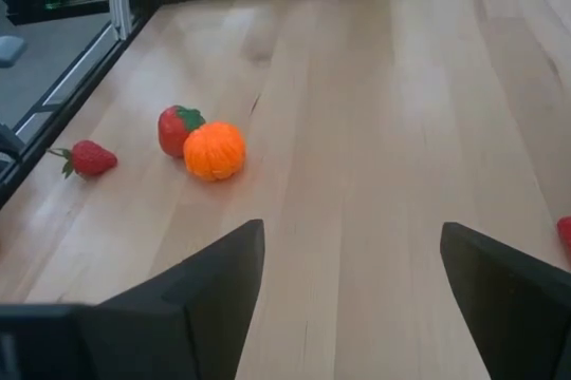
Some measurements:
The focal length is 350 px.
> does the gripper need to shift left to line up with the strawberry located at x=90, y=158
yes
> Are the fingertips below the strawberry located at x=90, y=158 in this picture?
yes
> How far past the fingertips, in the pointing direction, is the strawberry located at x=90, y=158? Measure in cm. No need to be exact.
21 centimetres
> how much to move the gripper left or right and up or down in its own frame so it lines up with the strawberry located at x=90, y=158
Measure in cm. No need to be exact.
23 centimetres to the left, then 3 centimetres down
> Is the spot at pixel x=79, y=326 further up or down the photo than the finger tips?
down
